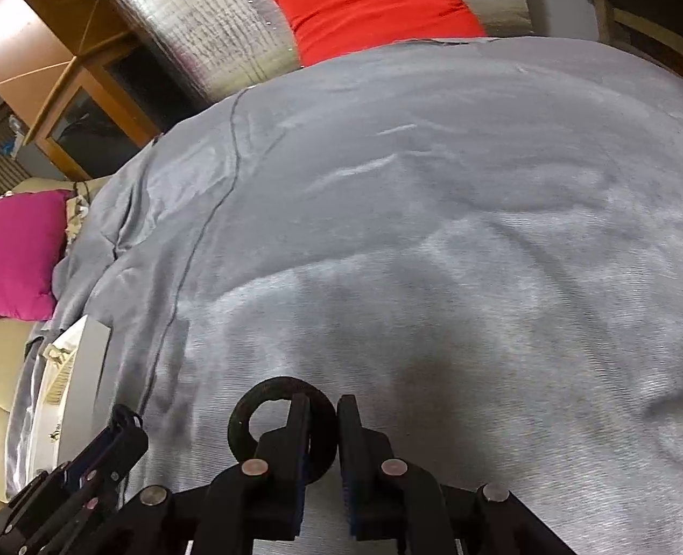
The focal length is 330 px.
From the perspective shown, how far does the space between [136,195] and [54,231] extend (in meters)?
0.27

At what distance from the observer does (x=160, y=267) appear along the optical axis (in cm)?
37.1

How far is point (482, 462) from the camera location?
11.8 cm

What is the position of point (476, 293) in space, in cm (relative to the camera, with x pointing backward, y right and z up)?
(-16.8, 7.3, -0.7)

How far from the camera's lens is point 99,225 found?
53.5 cm

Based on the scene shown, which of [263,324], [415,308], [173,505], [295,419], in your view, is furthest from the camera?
[263,324]

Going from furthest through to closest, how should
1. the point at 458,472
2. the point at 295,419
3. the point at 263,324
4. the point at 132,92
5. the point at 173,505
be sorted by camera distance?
1. the point at 132,92
2. the point at 263,324
3. the point at 458,472
4. the point at 295,419
5. the point at 173,505

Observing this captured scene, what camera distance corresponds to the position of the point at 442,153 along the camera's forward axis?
0.26 m

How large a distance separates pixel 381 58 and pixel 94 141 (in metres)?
0.87

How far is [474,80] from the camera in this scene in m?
0.33

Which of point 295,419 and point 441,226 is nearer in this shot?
point 295,419

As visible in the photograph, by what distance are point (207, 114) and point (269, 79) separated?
1.322ft

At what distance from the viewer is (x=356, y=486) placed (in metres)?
0.07

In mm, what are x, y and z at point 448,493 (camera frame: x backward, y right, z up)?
(-67, 28, -53)

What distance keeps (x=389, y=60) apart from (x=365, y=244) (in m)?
0.43

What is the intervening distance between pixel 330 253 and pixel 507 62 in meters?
0.35

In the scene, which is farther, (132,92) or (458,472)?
(132,92)

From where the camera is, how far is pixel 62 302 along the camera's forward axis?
1.562 feet

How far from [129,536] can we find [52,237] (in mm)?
800

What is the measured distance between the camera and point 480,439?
0.12 m

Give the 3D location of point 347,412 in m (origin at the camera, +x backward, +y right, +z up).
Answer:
(-0.101, 0.002, -0.044)

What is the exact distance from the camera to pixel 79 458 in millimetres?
126
